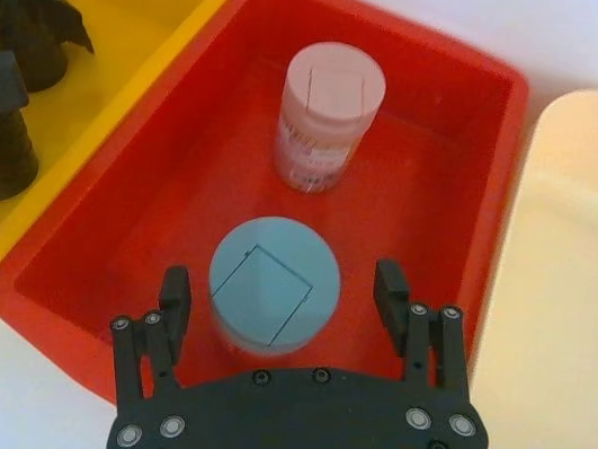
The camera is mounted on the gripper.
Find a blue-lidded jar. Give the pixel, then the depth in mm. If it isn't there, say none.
(x=274, y=285), 165 millimeters
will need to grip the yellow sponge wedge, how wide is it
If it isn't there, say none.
none
